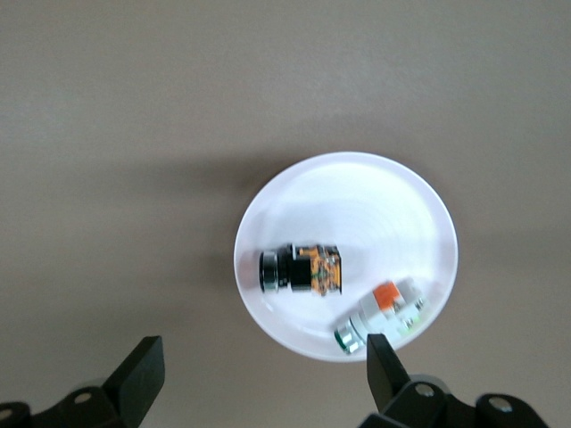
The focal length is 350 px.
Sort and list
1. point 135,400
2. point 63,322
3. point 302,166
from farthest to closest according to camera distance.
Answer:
point 63,322, point 302,166, point 135,400

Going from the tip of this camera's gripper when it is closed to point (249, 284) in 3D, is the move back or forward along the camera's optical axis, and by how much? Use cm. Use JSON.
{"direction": "forward", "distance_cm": 13.9}

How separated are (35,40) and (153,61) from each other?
0.093m

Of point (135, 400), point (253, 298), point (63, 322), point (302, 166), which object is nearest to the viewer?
point (135, 400)

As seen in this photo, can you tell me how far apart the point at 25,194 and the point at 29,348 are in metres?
0.156

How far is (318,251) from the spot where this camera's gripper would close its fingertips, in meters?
0.135

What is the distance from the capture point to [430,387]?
103mm

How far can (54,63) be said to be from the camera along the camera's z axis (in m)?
0.273

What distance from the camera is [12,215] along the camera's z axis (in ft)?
1.000

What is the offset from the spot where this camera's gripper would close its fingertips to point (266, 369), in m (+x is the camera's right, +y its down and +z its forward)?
(-0.010, 0.092, 0.173)

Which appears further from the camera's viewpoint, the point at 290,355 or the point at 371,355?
the point at 290,355

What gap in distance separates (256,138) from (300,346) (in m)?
0.189

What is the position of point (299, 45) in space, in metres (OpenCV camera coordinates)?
(0.009, -0.131, 0.265)

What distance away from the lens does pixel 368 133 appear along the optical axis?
0.280 metres

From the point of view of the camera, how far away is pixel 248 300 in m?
0.302

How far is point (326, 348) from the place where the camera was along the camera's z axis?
0.315m

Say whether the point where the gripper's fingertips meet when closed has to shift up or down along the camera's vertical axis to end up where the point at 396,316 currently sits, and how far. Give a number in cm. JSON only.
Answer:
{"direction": "down", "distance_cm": 2.2}

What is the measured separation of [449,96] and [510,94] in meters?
0.048

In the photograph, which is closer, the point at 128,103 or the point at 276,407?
the point at 128,103

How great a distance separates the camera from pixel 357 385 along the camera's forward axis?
1.112 ft

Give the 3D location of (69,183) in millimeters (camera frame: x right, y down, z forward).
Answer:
(-189, -28, 296)

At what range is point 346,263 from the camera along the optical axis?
305 millimetres

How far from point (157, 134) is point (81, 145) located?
6.6 cm

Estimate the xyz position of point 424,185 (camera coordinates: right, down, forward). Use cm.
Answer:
(10.9, -2.4, 27.5)

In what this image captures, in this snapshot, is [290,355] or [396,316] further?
[290,355]

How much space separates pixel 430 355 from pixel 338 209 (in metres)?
0.172

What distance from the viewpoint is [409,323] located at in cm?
28.4
